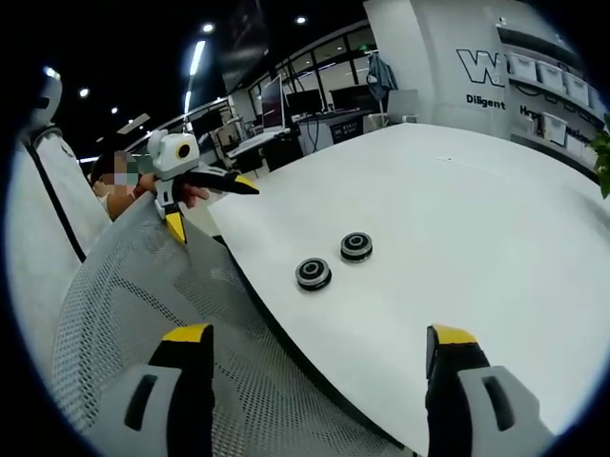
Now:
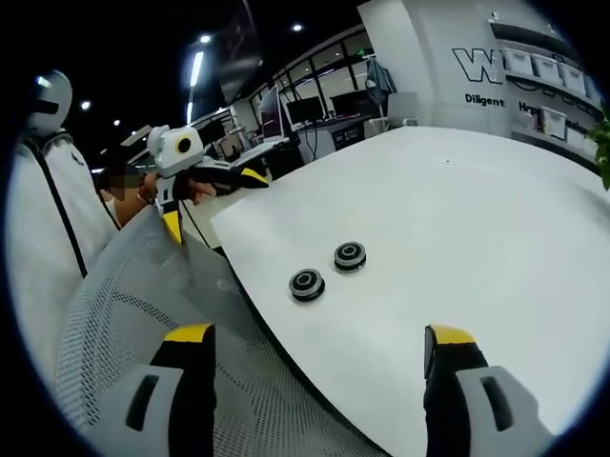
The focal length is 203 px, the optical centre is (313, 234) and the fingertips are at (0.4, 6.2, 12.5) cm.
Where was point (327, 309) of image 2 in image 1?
[333, 300]
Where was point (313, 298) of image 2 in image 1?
[319, 287]
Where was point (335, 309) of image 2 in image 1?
[341, 301]
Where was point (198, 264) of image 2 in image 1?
[197, 253]
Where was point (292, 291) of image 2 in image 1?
[298, 280]
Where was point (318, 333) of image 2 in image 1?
[326, 323]
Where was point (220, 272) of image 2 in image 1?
[219, 260]
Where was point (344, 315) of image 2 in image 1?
[349, 307]
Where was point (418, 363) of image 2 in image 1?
[420, 362]
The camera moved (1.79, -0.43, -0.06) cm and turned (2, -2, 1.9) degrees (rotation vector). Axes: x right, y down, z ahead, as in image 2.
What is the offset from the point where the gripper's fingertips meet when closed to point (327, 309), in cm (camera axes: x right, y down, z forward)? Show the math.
In image 1: (333, 300)
Lens distortion: small
Without the rotation = (333, 300) rotated by (-2, 2, -1.9) degrees = (343, 307)
Disparity in x = 343 - 327 = 16 px
Pixels from centre = 343 - 313 = 30 px
Depth = (focal length × move right - pixels from centre × move ahead) / disparity = (203 × 1.79 - 30 × (-0.06)) / 16 = (363.37 - (-1.8)) / 16 = 365.17 / 16 = 22.8 cm
Right of the camera ≈ 1.6 cm
Down from the camera ≈ 8.9 cm
From the fingertips = (right, down, depth) - fingertips = (1.6, 8.9, 22.8) - (0.4, 6.2, 12.5) = (1.2, 2.7, 10.3) cm
Between the fingers? no
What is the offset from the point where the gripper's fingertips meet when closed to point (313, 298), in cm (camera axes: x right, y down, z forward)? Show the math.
In image 1: (319, 287)
Lens distortion: small
Without the rotation = (319, 287) rotated by (-2, 2, -1.9) degrees = (328, 294)
Disparity in x = 328 - 313 = 15 px
Pixels from centre = 328 - 313 = 15 px
Depth = (focal length × move right - pixels from centre × move ahead) / disparity = (203 × 1.79 - 15 × (-0.06)) / 15 = (363.37 - (-0.9)) / 15 = 364.27 / 15 = 24.3 cm
Right of the camera = (x - centre x) × depth / focal length = (313 - 313) × 24.3 / 203 = 0.0 cm
Down from the camera = (y - centre y) × depth / focal length = (298 - 234) × 24.3 / 203 = 7.7 cm
From the fingertips = (right, down, depth) - fingertips = (0.0, 7.7, 24.3) - (0.4, 6.2, 12.5) = (-0.4, 1.5, 11.8) cm
Between the fingers? no
